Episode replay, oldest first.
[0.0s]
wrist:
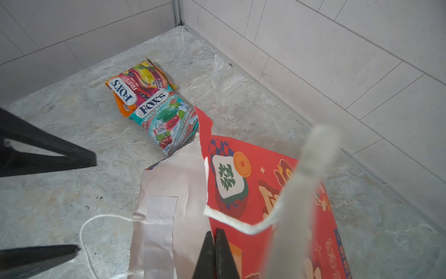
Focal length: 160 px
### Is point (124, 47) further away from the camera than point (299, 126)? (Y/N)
Y

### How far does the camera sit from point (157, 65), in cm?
approximately 49.6 centimetres

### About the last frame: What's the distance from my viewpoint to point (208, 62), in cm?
approximately 51.8 centimetres

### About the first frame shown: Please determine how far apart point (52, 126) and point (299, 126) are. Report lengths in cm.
approximately 63.7 centimetres

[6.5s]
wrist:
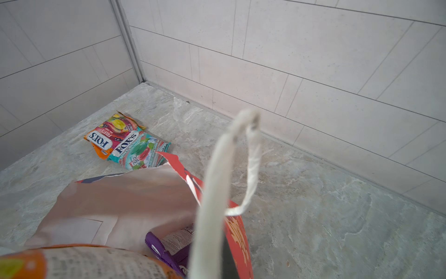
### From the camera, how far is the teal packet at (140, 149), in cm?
approximately 46.4 centimetres

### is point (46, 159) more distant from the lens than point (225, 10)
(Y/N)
Y

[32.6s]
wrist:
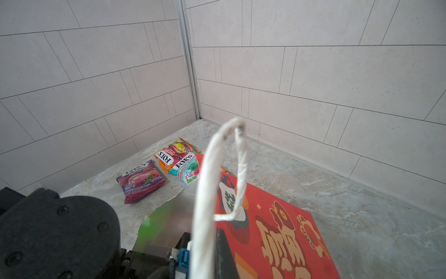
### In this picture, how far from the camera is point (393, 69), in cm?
approximately 33.9 centimetres

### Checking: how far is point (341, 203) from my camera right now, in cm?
approximately 42.1 centimetres

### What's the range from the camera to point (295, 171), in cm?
approximately 52.1 centimetres

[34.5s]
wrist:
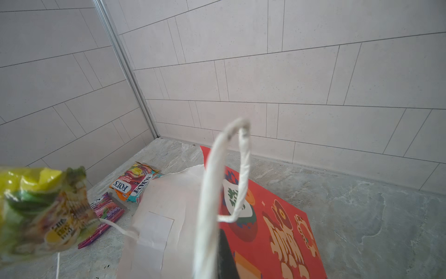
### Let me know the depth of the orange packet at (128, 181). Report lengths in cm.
approximately 58.1 centimetres

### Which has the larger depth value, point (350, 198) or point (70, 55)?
point (70, 55)

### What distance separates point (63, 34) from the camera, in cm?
approximately 55.8 centimetres

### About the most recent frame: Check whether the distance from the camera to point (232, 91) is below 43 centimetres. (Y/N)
N

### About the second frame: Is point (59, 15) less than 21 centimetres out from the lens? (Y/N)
N

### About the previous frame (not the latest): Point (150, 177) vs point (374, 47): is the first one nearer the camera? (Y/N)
N

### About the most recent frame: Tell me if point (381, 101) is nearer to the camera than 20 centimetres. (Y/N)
N

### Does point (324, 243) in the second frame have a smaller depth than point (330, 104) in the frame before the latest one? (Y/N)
Y

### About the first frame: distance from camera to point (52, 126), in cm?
approximately 38.3 centimetres

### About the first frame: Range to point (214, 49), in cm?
approximately 56.5 centimetres

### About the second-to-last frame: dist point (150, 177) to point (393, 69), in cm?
approximately 67.6 centimetres

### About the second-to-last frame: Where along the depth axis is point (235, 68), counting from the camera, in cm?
approximately 62.5 centimetres

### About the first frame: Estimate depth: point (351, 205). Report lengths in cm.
approximately 35.9 centimetres

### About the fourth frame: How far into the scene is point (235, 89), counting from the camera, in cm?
approximately 53.5 centimetres

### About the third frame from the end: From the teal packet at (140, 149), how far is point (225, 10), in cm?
approximately 42.0 centimetres

